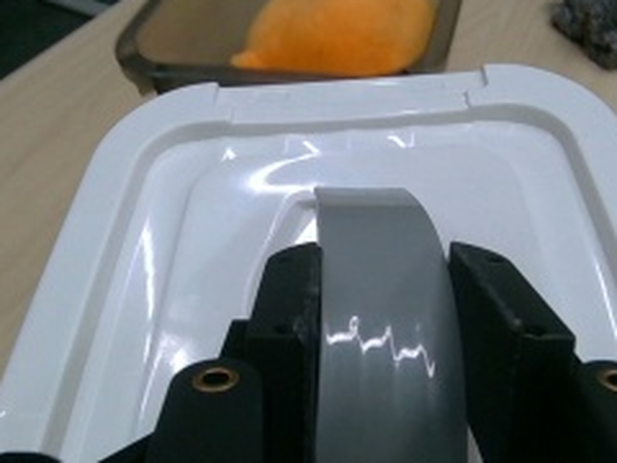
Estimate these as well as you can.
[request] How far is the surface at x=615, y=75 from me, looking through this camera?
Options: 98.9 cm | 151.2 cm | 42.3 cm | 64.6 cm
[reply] 42.3 cm
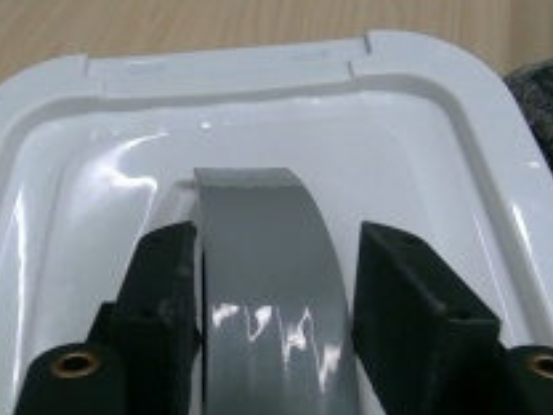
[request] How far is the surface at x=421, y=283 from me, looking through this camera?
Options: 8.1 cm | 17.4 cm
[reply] 8.1 cm
